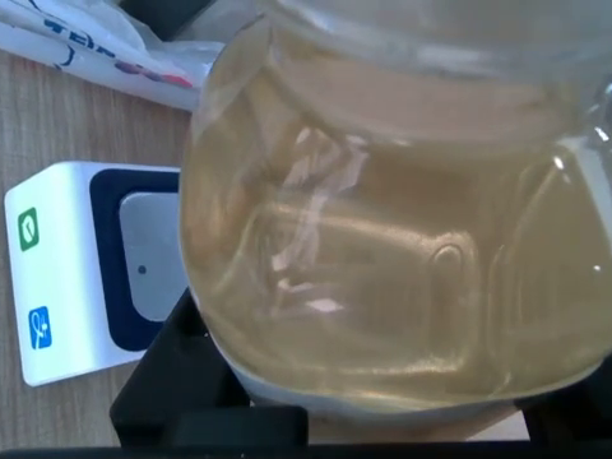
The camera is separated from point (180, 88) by 28.3 cm.
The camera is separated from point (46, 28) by 23.8 cm.
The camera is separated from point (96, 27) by 24.1 cm.
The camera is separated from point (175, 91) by 28.5 cm.
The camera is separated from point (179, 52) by 28.8 cm.
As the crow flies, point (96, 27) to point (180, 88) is 5.8 cm.
